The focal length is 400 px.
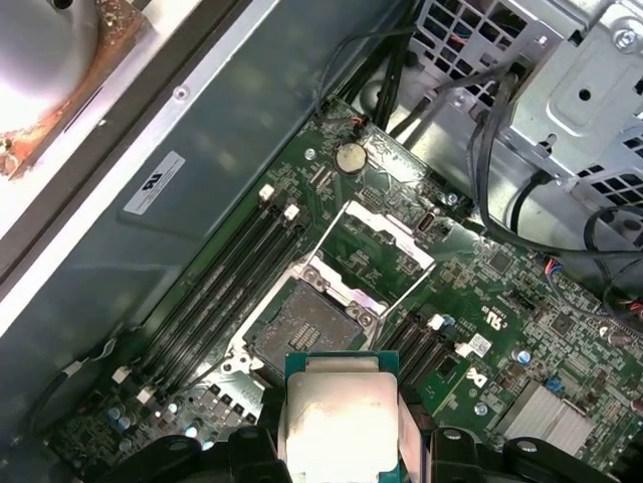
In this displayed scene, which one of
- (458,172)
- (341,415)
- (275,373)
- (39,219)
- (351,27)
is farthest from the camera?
(458,172)

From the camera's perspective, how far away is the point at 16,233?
0.12 metres

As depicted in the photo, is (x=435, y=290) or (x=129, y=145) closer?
(x=129, y=145)

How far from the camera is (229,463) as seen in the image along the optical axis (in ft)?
0.32

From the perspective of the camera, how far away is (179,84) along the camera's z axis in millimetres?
122

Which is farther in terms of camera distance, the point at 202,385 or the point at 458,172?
the point at 458,172

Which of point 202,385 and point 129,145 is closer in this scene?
point 129,145

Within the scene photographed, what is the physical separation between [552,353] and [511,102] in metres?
0.17

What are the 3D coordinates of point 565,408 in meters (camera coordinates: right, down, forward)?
(0.159, 0.105, 0.256)

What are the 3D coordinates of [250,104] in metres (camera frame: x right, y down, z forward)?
(-0.030, -0.063, 0.176)

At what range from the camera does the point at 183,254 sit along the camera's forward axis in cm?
24.8

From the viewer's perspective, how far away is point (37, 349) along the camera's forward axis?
6.72 inches

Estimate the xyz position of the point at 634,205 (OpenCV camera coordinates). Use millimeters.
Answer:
(211, -27, 263)

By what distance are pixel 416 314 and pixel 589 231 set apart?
0.412 feet

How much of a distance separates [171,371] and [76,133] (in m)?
0.19

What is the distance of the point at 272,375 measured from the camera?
261mm

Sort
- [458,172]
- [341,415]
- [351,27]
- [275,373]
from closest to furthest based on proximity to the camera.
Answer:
[341,415]
[351,27]
[275,373]
[458,172]

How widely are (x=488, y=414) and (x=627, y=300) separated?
12.1 centimetres

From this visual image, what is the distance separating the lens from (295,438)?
0.14 m

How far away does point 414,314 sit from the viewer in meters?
0.26

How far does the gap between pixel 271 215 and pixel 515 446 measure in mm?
197

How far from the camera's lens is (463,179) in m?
0.29

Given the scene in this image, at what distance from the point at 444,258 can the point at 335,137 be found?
0.11 m
